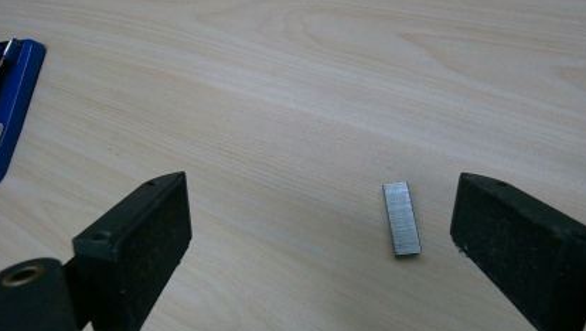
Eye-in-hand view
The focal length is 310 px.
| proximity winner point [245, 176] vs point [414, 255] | Point [414, 255] |
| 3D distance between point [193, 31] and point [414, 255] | 0.222 m |
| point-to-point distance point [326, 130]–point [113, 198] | 0.151 m |
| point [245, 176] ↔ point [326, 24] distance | 0.118 m |
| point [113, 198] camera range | 0.210 m |
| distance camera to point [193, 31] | 0.241 m |
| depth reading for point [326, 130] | 0.189 m |
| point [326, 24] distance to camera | 0.212 m |
